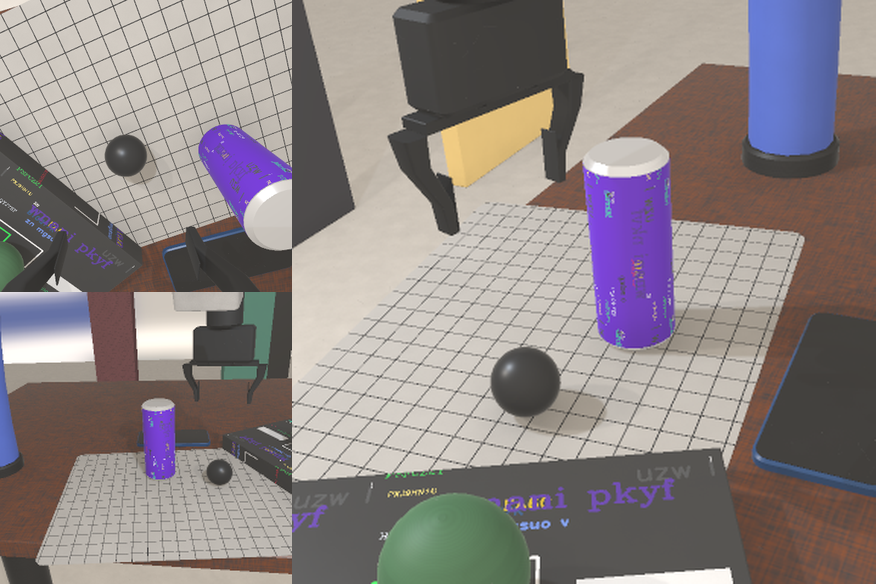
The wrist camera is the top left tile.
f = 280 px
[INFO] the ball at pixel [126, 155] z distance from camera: 25.8 cm
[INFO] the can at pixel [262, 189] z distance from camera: 17.6 cm
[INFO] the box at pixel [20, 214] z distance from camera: 28.5 cm
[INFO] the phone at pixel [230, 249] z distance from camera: 34.4 cm
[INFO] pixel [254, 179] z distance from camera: 18.8 cm
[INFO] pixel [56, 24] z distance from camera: 25.4 cm
